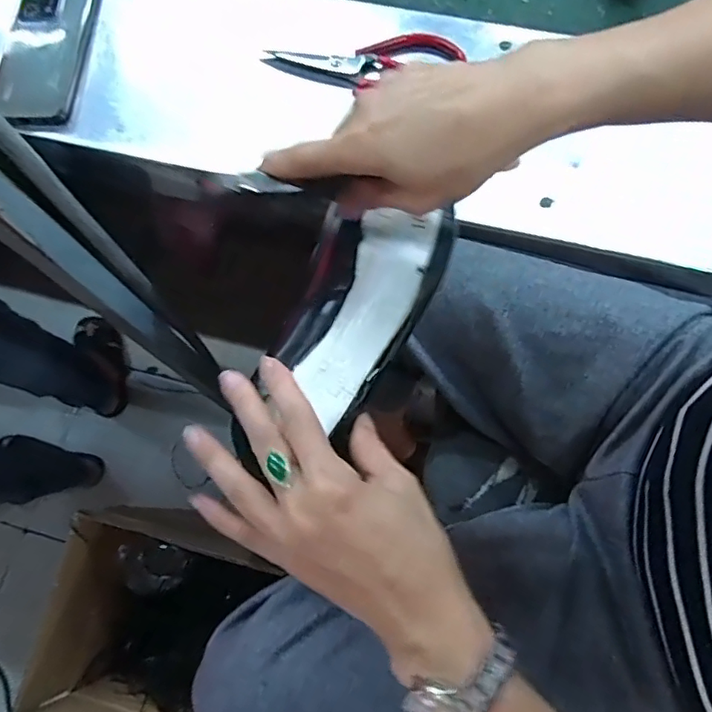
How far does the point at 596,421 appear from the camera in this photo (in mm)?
442

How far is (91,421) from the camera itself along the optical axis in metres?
1.26

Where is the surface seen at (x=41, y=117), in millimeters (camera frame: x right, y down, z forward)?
(-306, -232, 542)

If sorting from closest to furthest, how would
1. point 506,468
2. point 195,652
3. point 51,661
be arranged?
1. point 506,468
2. point 51,661
3. point 195,652

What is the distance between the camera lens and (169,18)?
22.48 inches

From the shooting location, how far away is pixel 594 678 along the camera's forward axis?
0.37m

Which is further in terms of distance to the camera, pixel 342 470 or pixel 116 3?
pixel 116 3

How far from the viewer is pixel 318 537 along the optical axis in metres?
0.25

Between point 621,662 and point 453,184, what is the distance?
34.2 centimetres

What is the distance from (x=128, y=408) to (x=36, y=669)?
578mm

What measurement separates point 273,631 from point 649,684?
0.27 meters

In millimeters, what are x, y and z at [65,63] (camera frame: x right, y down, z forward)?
(-298, -301, 571)

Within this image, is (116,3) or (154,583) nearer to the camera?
(116,3)

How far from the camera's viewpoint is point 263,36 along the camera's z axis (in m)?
0.55

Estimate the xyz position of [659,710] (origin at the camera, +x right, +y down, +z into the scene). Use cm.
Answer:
(20.5, 23.9, 35.5)

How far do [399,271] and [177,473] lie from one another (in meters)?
0.99

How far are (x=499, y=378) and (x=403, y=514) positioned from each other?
0.24 metres

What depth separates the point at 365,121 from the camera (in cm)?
27.3

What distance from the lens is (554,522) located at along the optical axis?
45.3 centimetres

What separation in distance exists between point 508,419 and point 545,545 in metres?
0.11

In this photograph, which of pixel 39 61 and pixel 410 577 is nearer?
pixel 410 577

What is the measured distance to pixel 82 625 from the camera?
871mm

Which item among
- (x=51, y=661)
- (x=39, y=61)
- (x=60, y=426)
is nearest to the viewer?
(x=39, y=61)
